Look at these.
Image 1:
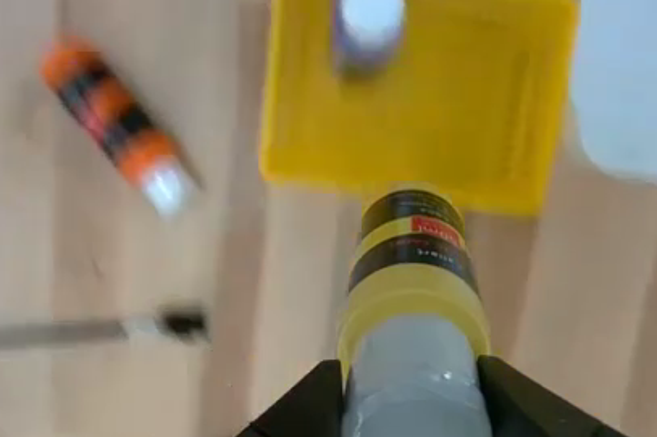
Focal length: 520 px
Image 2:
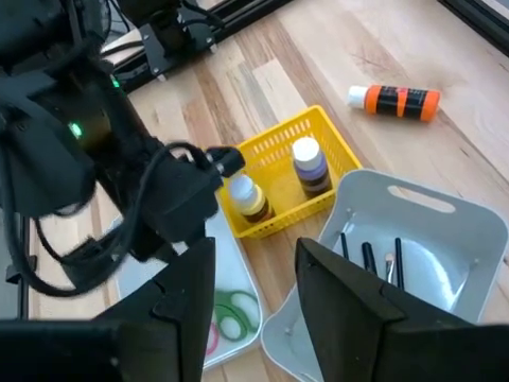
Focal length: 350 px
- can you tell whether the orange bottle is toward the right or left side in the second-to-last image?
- left
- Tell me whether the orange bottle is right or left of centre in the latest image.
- right
